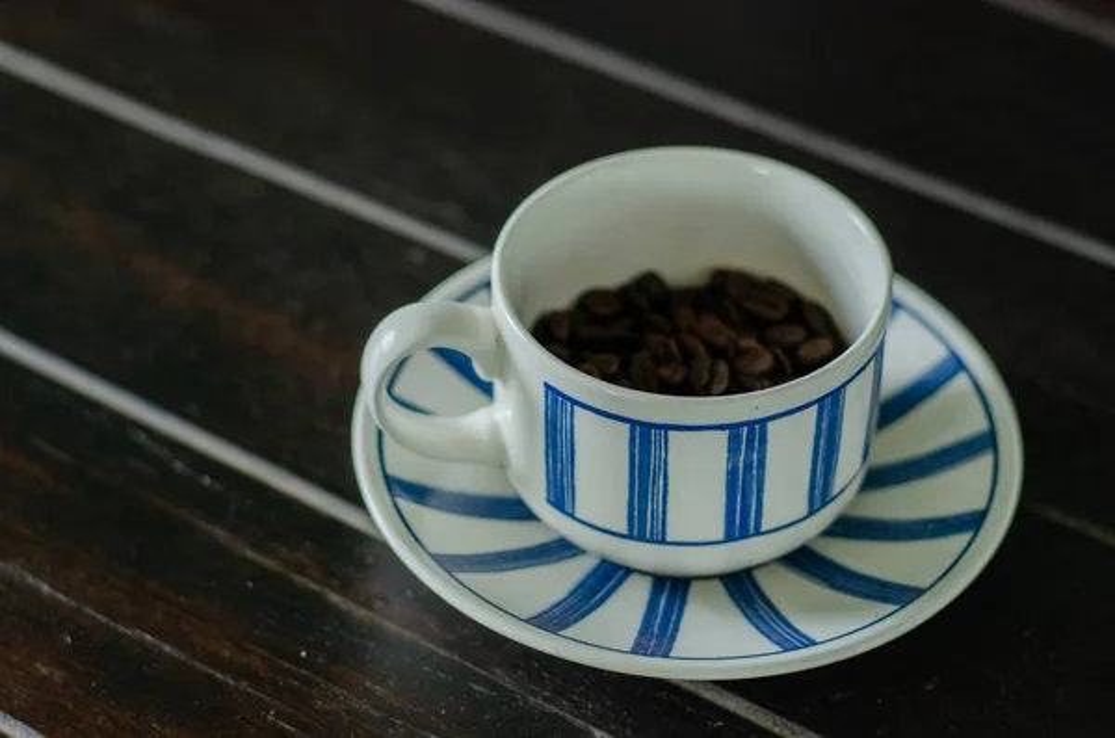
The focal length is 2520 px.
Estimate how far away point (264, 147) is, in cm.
67.1
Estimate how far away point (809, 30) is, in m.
0.703
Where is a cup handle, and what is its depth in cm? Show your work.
Position in the image: (419, 339)
Opposite edges: (415, 303), (456, 460)
Span in the image = √((456 − 415)² + (460 − 303)²) = 162 px
Actual span ≈ 3.4 cm
Distance from the camera = focal length × actual span / span in the image = 2520 × 3.4 / 162 = 52.9 cm
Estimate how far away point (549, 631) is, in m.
0.515
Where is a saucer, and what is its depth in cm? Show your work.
Position in the image: (738, 612)
Opposite edges: (393, 545), (1017, 500)
Span in the image = √((1017 − 393)² + (545 − 500)²) = 626 px
Actual span ≈ 13.3 cm
Distance from the camera = focal length × actual span / span in the image = 2520 × 13.3 / 626 = 53.5 cm
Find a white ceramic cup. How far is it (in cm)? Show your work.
Position in the image: (643, 437)
Opposite edges: (368, 404), (885, 329)
Span in the image = √((885 − 368)² + (404 − 329)²) = 522 px
Actual span ≈ 10.9 cm
Distance from the camera = focal length × actual span / span in the image = 2520 × 10.9 / 522 = 52.6 cm
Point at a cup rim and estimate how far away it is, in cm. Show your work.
Position in the image: (668, 398)
Opposite edges: (493, 264), (887, 305)
Span in the image = √((887 − 493)² + (305 − 264)²) = 396 px
Actual span ≈ 8.0 cm
Distance from the camera = focal length × actual span / span in the image = 2520 × 8.0 / 396 = 50.9 cm
